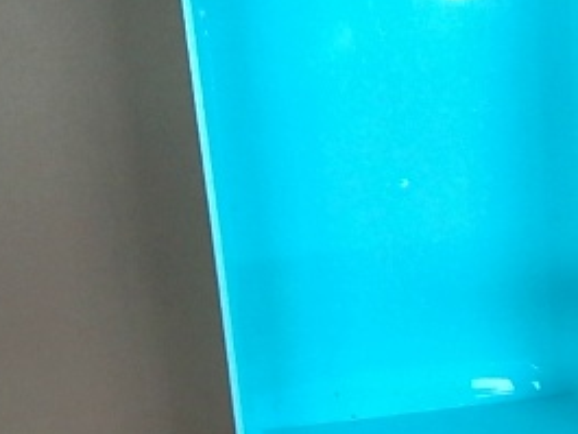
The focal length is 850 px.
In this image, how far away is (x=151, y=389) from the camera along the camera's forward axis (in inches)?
21.48

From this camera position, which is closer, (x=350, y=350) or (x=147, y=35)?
(x=147, y=35)

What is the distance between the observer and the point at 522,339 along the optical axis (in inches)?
22.34

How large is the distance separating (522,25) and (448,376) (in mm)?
224

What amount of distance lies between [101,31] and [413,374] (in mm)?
296

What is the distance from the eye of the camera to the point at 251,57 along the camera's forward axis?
53.0 centimetres

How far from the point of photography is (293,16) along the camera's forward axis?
53.1 centimetres

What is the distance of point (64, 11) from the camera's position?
0.516 meters

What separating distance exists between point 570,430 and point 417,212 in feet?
0.529

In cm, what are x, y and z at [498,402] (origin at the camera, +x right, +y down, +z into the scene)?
(13.7, 12.4, 57.0)

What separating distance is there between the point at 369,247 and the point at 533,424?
0.149 m

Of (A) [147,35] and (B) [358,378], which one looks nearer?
(A) [147,35]

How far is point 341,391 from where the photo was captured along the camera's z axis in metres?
0.559

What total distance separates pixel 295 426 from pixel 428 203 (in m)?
0.168

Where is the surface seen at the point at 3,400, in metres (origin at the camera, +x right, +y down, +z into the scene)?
(-0.190, 0.121, 0.536)

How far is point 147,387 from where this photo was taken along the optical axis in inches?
21.48

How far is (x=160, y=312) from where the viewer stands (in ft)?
1.775

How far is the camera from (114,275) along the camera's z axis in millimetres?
536

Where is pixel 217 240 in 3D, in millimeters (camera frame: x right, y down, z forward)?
(-38, 13, 443)

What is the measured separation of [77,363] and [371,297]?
0.646ft
